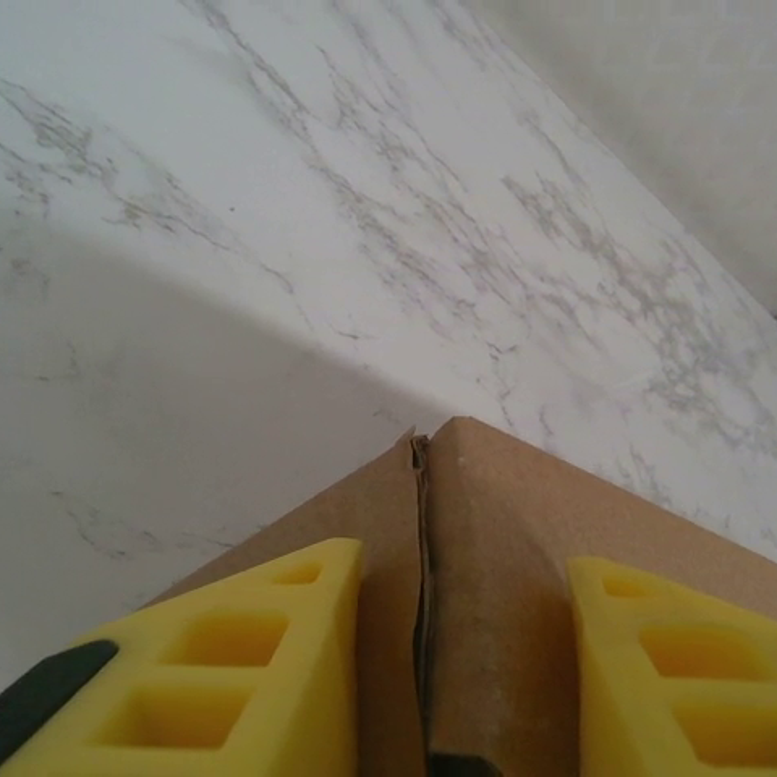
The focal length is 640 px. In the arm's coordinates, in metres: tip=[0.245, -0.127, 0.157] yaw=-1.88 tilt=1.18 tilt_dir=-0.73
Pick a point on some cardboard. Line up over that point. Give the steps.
Cardboard: at (467, 619)
Spot straight below the gripper: (465, 583)
Gap right in the picture ≈ -0.010 m
Gap up in the picture ≈ -0.006 m
Picture right, in the arm's axes = (cos(yaw), sin(yaw)) = (cos(-1.88), sin(-1.88)) = (-0.304, -0.953)
Picture up, in the arm's axes = (-sin(yaw), cos(yaw)) = (0.953, -0.304)
Move = gap right × picture right + gap up × picture up = -0.010 × (-0.304, -0.953) + (-0.006) × (0.953, -0.304) = (-0.003, 0.011) m
New position = tip + move = (0.245, -0.127) + (-0.003, 0.011) = (0.242, -0.116) m
Distance to move = √((-0.003)² + 0.011²) = 0.011 m
Lined up already (within 0.02 m)? 0.011 < 0.02, so yes
